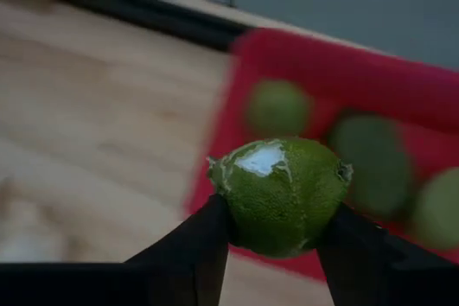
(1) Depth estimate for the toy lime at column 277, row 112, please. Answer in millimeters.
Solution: 164 mm
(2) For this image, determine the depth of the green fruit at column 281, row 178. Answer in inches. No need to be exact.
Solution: 3 in
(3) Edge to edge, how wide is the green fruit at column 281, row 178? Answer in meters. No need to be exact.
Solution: 0.04 m
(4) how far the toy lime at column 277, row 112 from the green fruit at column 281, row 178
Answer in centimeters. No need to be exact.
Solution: 9 cm
